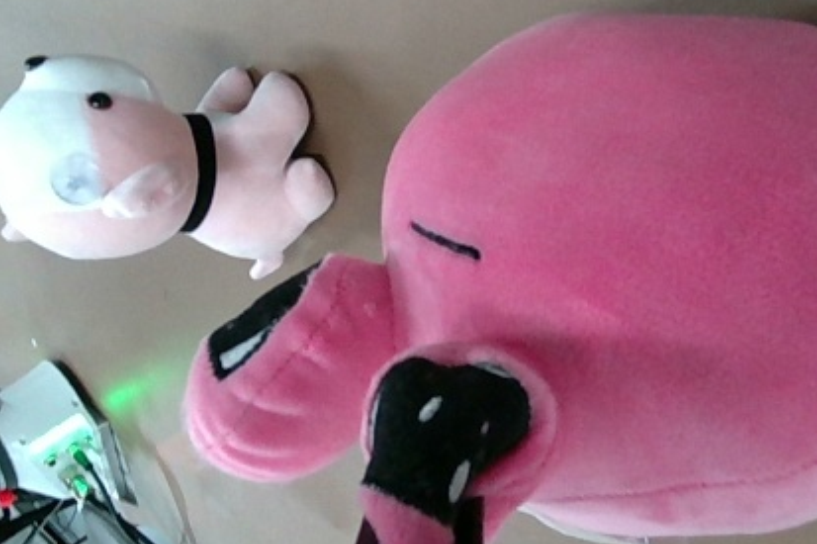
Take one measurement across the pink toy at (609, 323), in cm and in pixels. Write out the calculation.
True span: about 14.3 cm
Opposite edges: (503, 44), (691, 535)
Apparent span = sqrt((691 - 503)^2 + (535 - 44)^2) = 526 px
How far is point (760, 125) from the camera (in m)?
0.187
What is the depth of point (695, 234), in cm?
17.5
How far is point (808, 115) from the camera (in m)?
0.188
